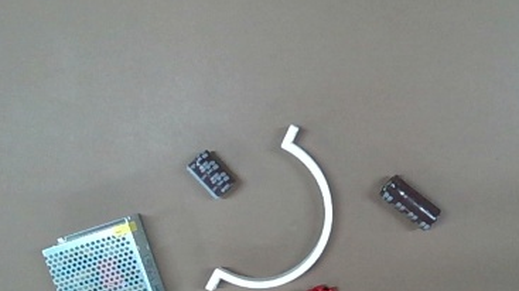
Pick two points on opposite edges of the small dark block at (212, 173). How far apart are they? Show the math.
Real size ≈ 5.1 cm
Edges: (196, 157), (230, 191)
Apparent size = √((230 − 196)² + (191 − 157)²) = 48 px
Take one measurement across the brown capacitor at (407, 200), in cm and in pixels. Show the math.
Real size ≈ 6.5 cm
Edges: (385, 183), (434, 221)
Apparent size = √((434 − 385)² + (221 − 183)²) = 62 px
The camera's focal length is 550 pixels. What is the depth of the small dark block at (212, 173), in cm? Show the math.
Depth = focal length × real size / apparent size = 550 × 5.1 / 48 = 58.4 cm
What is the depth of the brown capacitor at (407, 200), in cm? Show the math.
Depth = focal length × real size / apparent size = 550 × 6.5 / 62 = 57.7 cm
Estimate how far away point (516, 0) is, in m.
0.568
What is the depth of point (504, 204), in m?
0.594
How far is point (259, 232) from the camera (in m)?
0.606
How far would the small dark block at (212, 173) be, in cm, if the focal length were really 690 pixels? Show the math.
Depth = focal length × real size / apparent size = 690 × 5.1 / 48 = 73.3 cm
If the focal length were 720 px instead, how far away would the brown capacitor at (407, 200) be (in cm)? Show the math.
Depth = focal length × real size / apparent size = 720 × 6.5 / 62 = 75.5 cm
